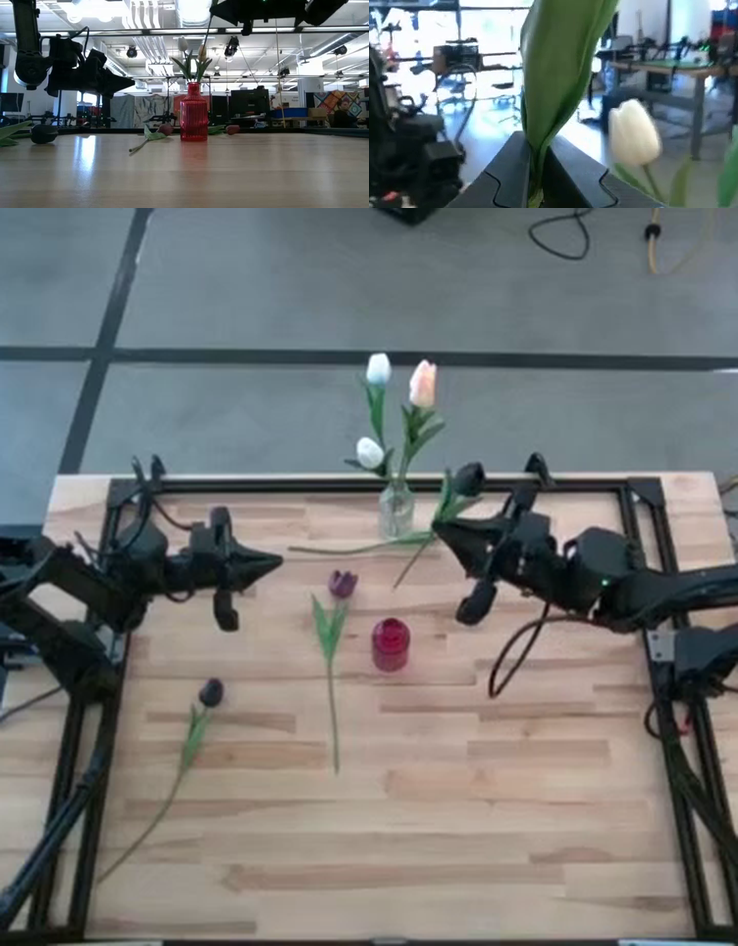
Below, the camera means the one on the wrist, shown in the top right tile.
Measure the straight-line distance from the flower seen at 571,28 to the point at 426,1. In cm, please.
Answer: 510.4
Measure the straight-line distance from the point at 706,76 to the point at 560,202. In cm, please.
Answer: 331.9
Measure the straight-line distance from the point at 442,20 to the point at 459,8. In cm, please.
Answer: 33.1
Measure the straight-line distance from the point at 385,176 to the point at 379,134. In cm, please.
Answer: 6.7
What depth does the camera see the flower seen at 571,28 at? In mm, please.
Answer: 89
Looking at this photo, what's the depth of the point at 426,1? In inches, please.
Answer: 179.4
